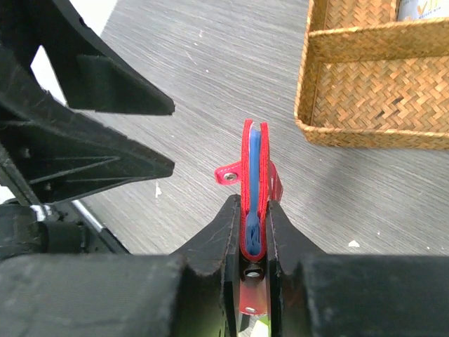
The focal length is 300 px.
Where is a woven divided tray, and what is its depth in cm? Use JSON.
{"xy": [435, 83], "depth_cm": 30.5}
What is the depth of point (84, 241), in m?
0.469
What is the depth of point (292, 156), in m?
0.360
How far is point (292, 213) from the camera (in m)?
0.347
